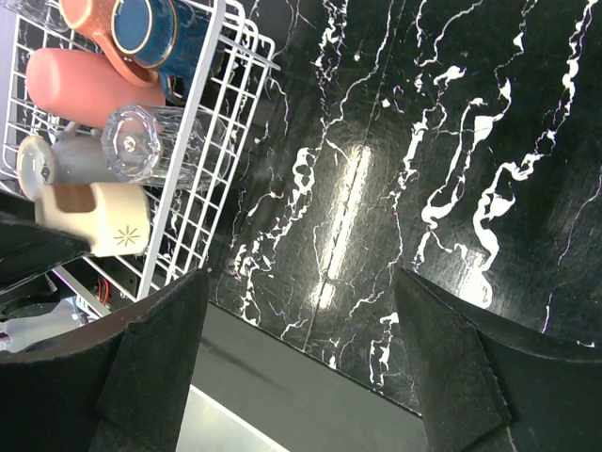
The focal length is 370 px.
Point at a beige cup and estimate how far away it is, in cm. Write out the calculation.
Location: (103, 212)
Edge pixels: (92, 184), (92, 253)
Apparent span = 253 - 184 = 69 px
Real span ~ 6.3 cm
Distance from the camera = focal length * real span / apparent span = 370 * 6.3 / 69 = 33.8 cm
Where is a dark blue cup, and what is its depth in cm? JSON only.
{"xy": [160, 33], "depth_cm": 29.6}
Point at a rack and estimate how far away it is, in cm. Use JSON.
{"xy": [189, 207], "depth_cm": 33.4}
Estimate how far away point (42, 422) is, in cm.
5.8
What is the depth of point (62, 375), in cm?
6.0
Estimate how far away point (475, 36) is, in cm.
27.5
